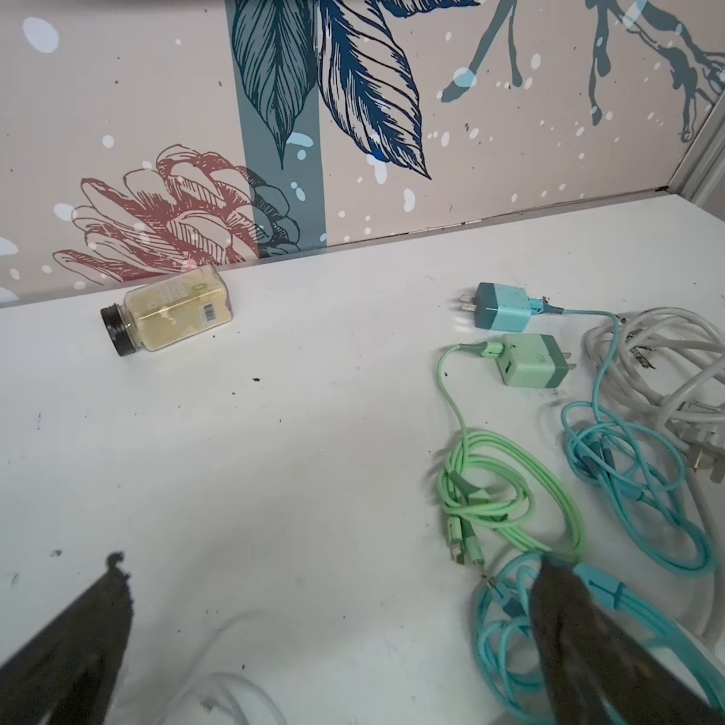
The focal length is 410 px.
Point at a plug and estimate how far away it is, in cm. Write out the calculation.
Position in the image: (531, 360)
Opposite edges: (534, 387), (537, 334)
Size in pixels = √((537 − 534)² + (387 − 334)²) = 53 px
True size ≈ 4.4 cm
Depth = focal length × true size / size in pixels = 410 × 4.4 / 53 = 34.0 cm
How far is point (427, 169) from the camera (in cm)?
50.8
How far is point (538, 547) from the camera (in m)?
0.264
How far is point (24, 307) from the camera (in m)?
0.414
